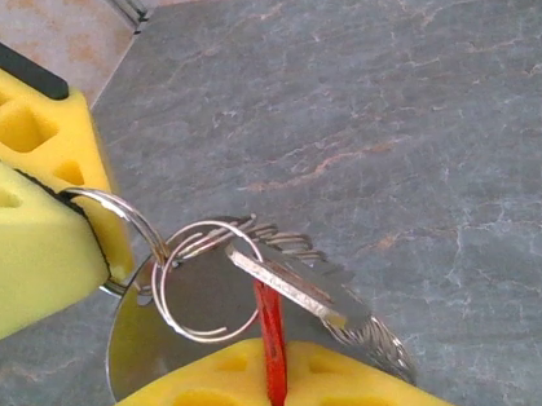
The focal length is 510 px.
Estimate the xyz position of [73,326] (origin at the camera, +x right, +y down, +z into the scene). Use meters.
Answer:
(-0.223, 0.139, 0.584)

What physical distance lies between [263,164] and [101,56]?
503 millimetres

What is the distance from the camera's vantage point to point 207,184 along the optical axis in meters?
0.58

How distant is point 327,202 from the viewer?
1.592ft

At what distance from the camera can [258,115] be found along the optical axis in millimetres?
595

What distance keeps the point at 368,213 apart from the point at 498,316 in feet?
0.46

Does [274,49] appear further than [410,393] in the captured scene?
Yes

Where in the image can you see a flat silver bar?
(285, 281)

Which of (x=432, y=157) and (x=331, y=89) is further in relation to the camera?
(x=331, y=89)

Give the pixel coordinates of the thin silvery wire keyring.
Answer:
[192,235]

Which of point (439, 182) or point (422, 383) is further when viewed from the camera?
point (439, 182)

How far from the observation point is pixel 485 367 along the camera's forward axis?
1.150ft

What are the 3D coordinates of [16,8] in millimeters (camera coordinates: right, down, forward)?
(-392, -300, 771)

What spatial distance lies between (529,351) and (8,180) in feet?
1.16

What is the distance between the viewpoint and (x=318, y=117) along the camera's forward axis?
54.4 cm

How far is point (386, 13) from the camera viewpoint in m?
0.57

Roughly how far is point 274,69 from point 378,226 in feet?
0.89

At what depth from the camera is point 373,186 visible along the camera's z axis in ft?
1.53

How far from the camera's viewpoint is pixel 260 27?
0.68 meters
